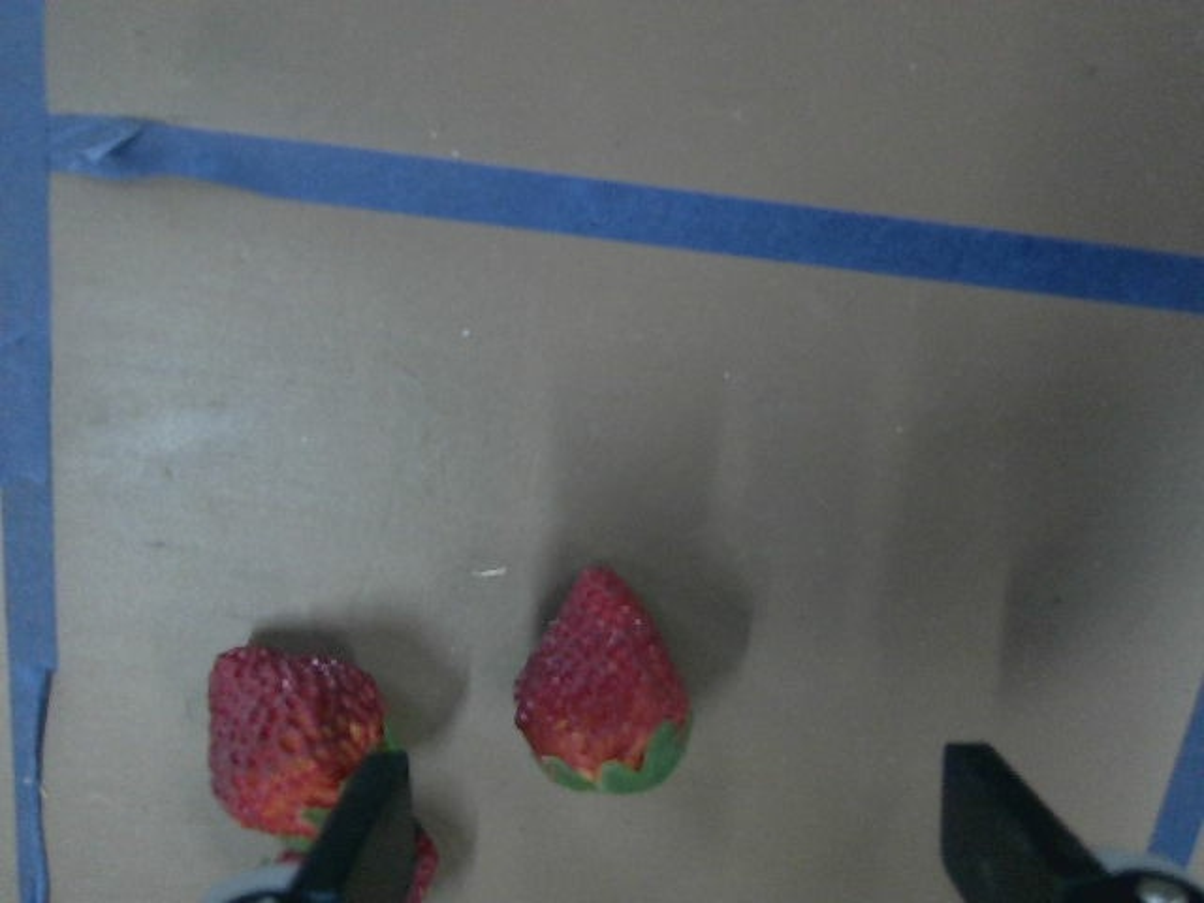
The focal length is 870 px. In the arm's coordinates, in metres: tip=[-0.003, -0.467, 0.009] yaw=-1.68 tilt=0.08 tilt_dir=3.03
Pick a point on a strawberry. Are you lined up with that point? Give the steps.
Strawberry: pixel (599, 695)
Spot straight below the gripper: (671, 768)
Gap right in the image: about -0.013 m
Gap up in the image: about 0.020 m
Image right, in the arm's axes = (cos(yaw), sin(yaw)) = (cos(-1.68), sin(-1.68)) = (-0.109, -0.994)
Image up, in the arm's axes = (-sin(yaw), cos(yaw)) = (0.994, -0.109)
Move = gap right * image right + gap up * image up = -0.013 * (-0.109, -0.994) + 0.020 * (0.994, -0.109) = (0.021, 0.011) m
New position = tip + move = (-0.003, -0.467) + (0.021, 0.011) = (0.018, -0.456) m
Length of the move = sqrt(0.021^2 + 0.011^2) = 0.024 m
Lined up (within 0.02 m)? 0.024 >= 0.02, so no
